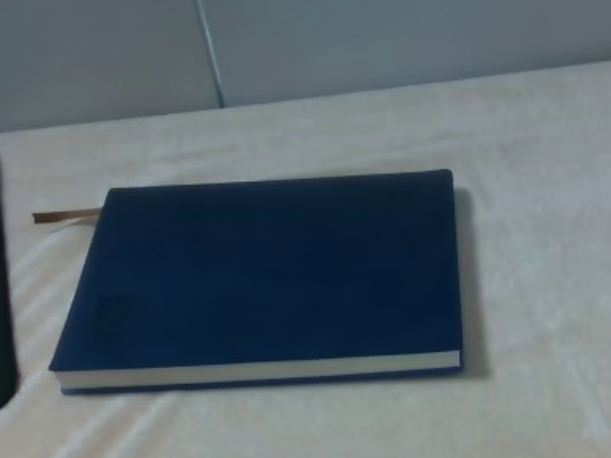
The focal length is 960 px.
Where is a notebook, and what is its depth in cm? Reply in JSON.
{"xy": [303, 280], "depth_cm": 52.1}
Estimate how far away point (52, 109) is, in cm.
68.4
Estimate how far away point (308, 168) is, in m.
0.62
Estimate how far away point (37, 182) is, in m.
0.64
